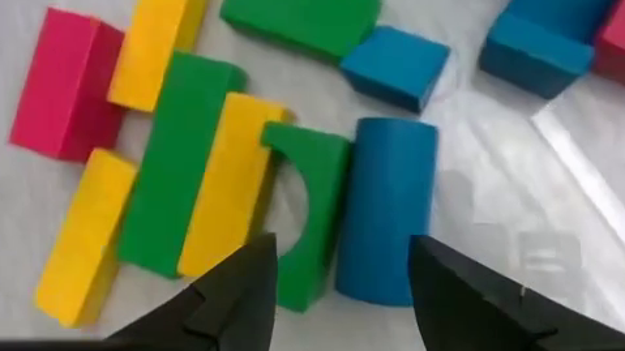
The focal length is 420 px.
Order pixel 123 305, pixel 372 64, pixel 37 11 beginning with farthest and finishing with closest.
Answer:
pixel 37 11 → pixel 123 305 → pixel 372 64

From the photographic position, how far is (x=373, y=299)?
0.448 ft

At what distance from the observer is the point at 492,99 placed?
6.25 inches

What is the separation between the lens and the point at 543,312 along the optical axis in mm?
65

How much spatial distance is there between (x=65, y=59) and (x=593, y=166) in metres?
0.206

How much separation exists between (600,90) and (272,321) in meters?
0.138

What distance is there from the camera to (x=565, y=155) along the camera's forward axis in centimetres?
15.1

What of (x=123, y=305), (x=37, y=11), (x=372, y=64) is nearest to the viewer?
(x=372, y=64)

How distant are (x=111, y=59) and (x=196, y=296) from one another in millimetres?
148

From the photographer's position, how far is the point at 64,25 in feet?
0.572

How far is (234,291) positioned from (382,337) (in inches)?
4.30

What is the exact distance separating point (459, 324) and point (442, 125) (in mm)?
93

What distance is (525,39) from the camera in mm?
129

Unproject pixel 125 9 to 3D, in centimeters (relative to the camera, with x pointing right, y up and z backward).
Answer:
(-9.0, 8.0, -20.3)

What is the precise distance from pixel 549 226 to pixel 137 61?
17.4 centimetres

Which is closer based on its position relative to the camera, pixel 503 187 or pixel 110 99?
pixel 503 187

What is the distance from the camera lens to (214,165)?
16.7 centimetres

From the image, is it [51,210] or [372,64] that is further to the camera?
[51,210]

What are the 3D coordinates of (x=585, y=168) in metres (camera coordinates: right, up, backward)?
(0.096, 0.002, -0.149)

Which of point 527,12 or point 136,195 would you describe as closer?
point 527,12

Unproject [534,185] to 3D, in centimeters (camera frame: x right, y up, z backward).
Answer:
(8.0, -0.4, -15.3)

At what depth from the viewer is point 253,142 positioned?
16.3 cm

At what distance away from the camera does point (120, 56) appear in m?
0.182
